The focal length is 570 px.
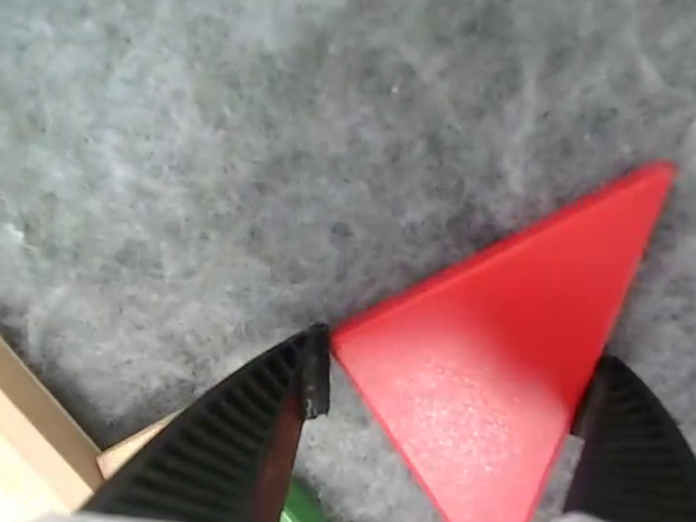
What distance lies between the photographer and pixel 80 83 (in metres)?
0.107

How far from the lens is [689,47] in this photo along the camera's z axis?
0.089 metres

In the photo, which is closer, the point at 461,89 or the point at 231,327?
the point at 461,89

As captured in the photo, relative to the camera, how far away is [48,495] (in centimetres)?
14.3

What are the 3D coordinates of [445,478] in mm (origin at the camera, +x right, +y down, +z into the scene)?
(19, 43, 113)

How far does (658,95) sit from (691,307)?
0.039 metres

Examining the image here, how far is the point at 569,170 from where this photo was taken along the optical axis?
0.324ft

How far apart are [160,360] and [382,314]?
53mm

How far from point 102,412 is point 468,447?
83 millimetres

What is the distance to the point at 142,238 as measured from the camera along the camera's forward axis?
11.7 cm

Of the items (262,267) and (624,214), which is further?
(262,267)

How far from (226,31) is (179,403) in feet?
0.262

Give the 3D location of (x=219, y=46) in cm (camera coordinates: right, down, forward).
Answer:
(-2.2, -3.7, 10.1)

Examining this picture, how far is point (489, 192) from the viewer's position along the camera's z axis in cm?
10.2

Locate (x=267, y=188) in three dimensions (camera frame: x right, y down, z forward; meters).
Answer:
(-0.015, -0.014, 0.109)

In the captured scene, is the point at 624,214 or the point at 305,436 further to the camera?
the point at 305,436

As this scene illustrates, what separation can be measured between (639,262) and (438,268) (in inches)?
1.41

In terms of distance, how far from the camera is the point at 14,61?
108 mm

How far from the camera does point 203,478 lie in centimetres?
8.5

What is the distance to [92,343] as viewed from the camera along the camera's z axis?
0.421ft
